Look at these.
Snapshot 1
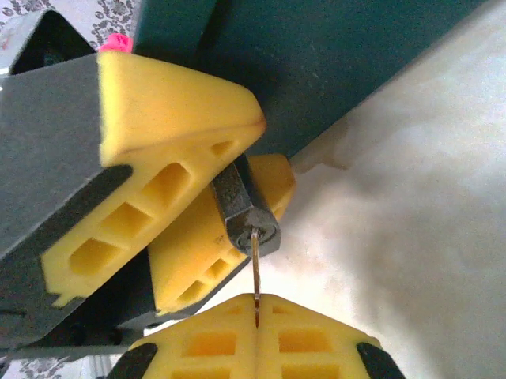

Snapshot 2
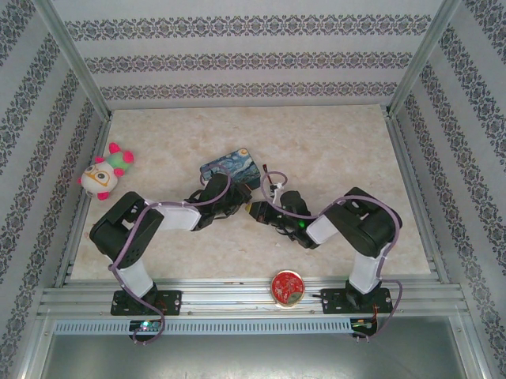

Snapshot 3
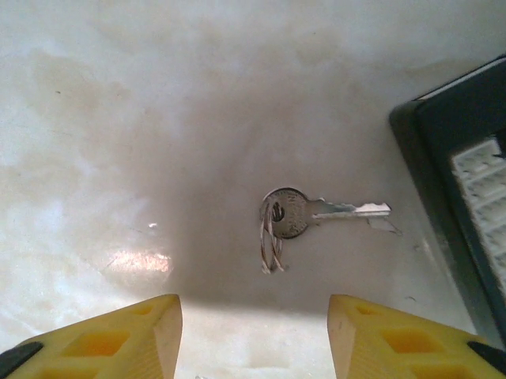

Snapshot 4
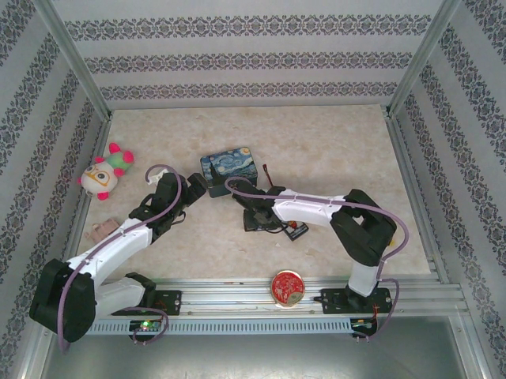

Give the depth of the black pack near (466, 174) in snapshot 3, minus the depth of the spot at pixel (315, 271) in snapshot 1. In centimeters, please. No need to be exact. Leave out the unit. -5
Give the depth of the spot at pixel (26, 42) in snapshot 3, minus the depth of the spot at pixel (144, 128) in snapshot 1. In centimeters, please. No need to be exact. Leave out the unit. 3
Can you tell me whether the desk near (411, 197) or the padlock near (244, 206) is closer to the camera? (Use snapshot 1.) padlock
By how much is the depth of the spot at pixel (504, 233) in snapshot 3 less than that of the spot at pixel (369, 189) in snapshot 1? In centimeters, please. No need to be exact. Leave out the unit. 4
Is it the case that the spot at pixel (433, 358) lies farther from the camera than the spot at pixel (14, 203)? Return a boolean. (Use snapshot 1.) true
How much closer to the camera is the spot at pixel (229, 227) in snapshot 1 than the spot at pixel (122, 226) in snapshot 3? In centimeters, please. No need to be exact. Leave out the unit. 2
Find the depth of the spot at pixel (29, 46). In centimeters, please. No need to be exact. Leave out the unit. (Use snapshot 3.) 9
